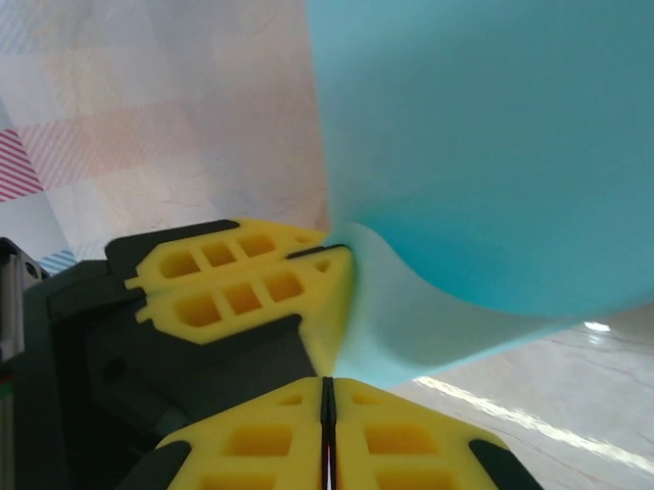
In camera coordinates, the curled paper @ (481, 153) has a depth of 9 cm.
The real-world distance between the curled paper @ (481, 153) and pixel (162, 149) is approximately 17 cm.
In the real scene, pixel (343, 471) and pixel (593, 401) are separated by 7 cm, point to point.
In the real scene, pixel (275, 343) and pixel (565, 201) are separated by 7 cm, point to point.
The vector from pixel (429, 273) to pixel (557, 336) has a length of 4 cm.
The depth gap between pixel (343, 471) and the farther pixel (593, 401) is 4 cm.
